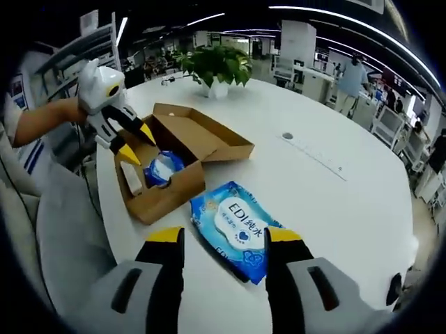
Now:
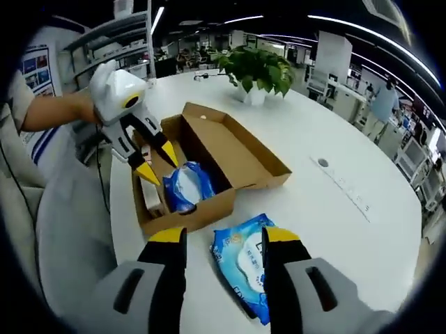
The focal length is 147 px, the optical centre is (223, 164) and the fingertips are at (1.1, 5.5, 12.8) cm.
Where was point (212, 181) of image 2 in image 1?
[183, 162]
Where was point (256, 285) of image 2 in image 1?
[237, 243]
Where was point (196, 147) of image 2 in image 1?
[167, 139]
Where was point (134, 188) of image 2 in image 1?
[118, 174]
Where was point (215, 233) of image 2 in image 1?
[191, 203]
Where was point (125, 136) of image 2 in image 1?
[107, 124]
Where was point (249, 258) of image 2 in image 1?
[224, 219]
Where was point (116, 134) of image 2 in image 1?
[99, 123]
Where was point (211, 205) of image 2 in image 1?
[183, 177]
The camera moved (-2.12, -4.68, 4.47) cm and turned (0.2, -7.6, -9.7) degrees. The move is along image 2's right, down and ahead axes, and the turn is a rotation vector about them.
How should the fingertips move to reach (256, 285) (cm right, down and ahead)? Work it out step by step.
Match in image 1: (237, 243)
Lens distortion: too large to triangulate
Depth by eye ≈ 15.2 cm
Right of the camera ≈ 4.7 cm
Down from the camera ≈ 17.3 cm
Offset = (right, down, depth) - fingertips = (4.7, 17.3, 15.2) - (1.1, 5.5, 12.8) = (3.6, 11.8, 2.4) cm
If I closed now, would that point be between the fingertips? no
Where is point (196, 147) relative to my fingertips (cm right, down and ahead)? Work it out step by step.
Match in image 1: (167, 139)
Lens distortion: too large to triangulate
Depth by eye ≈ 33.2 cm
Right of the camera ≈ -6.3 cm
Down from the camera ≈ -4.0 cm
Offset = (right, down, depth) - fingertips = (-6.3, -4.0, 33.2) - (1.1, 5.5, 12.8) = (-7.4, -9.5, 20.4) cm
If I closed now, would that point be between the fingertips? no
